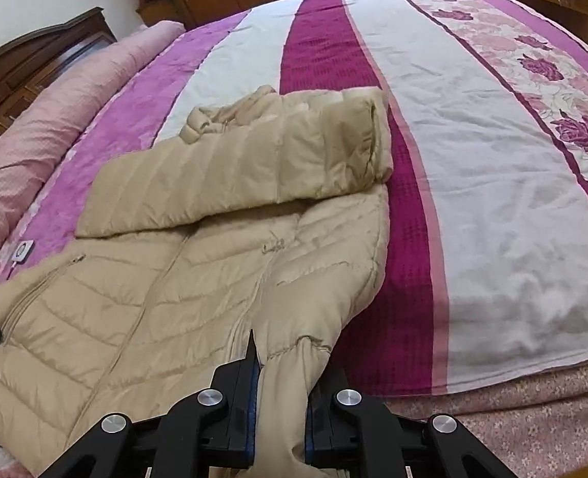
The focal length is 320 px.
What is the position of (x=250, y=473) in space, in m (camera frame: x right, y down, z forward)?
(-0.011, 0.062, 0.065)

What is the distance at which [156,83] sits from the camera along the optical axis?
87.2 centimetres

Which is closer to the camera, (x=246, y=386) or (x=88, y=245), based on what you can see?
(x=246, y=386)

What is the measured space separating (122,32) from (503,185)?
2.473 meters

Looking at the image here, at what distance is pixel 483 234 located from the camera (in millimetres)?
247

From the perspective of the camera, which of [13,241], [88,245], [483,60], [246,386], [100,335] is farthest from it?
[13,241]

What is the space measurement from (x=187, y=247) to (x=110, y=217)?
5.28 inches

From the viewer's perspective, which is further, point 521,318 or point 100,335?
point 100,335

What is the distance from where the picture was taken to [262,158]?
11.88 inches

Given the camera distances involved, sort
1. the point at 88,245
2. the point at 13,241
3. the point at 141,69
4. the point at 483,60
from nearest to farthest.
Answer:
1. the point at 88,245
2. the point at 483,60
3. the point at 13,241
4. the point at 141,69

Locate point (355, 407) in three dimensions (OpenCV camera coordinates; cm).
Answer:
(1.7, 4.5, 7.3)

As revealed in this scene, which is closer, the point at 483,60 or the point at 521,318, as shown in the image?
the point at 521,318

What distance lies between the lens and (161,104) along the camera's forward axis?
0.715 m

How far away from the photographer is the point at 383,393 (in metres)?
0.219

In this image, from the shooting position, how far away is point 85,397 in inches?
6.68

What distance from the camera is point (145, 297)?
0.829 ft

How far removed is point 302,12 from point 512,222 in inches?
42.35

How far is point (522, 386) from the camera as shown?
0.589 feet

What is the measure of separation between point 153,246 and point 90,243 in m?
0.104

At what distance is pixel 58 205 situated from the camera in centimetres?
59.9

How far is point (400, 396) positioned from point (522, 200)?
226 mm

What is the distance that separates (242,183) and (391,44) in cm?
49.3

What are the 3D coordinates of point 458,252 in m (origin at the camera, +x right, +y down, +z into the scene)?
(0.144, 0.010, 0.245)
